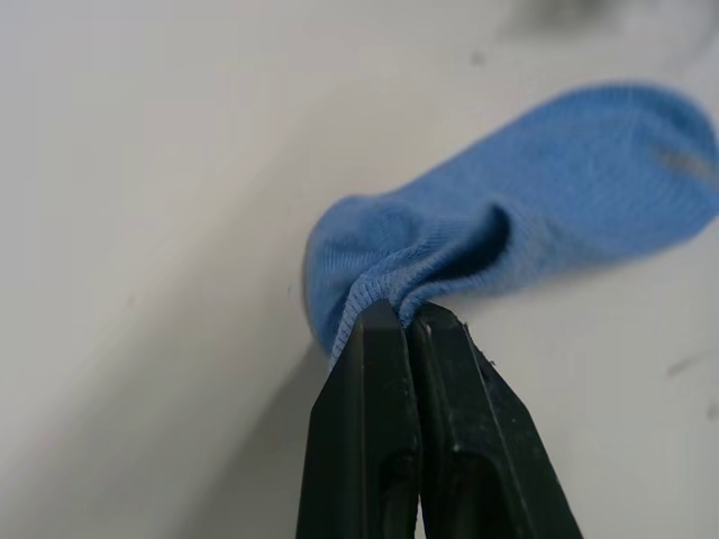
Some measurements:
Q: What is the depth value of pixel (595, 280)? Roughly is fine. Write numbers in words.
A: fifteen centimetres
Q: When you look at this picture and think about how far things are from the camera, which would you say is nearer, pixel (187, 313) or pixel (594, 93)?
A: pixel (187, 313)
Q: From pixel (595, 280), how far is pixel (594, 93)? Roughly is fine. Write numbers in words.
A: eight centimetres
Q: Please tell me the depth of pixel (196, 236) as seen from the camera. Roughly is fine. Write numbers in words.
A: fourteen centimetres
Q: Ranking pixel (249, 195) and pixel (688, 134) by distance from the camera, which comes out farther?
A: pixel (688, 134)
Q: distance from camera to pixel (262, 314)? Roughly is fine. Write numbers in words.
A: thirteen centimetres
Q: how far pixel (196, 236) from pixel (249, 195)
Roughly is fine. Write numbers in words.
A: two centimetres
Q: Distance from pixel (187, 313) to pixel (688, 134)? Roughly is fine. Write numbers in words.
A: twenty centimetres
